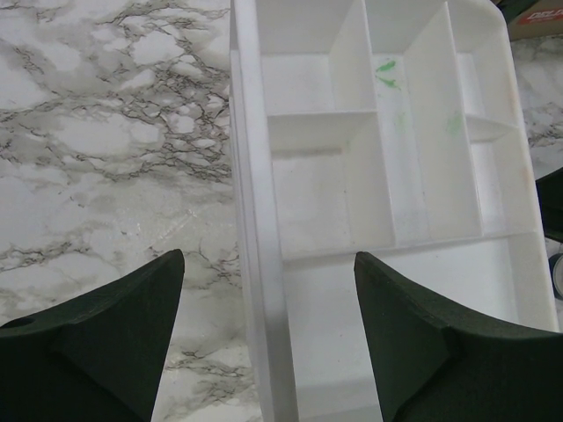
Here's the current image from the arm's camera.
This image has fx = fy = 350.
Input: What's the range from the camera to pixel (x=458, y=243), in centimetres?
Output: Approximately 21 cm.
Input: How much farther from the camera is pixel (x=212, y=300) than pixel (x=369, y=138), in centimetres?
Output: Approximately 21 cm.
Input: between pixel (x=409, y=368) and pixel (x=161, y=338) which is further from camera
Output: Pixel (x=161, y=338).
